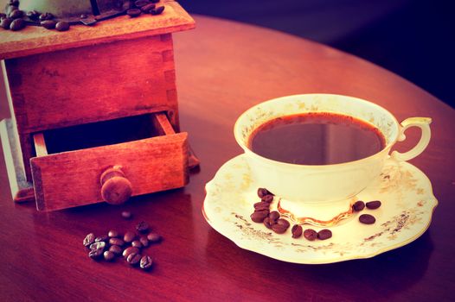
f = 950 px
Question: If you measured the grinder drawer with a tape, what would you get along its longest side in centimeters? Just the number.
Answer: 10.1

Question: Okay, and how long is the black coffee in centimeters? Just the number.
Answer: 8.8

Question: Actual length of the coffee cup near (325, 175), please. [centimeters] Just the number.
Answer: 11.3

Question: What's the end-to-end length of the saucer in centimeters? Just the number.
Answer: 14.1

